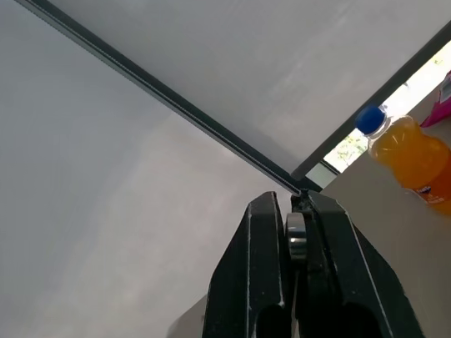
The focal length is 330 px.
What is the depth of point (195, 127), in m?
0.799
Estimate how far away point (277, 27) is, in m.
0.658
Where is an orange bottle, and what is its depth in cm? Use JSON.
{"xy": [425, 166], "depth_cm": 34.1}
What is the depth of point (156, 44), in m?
0.703
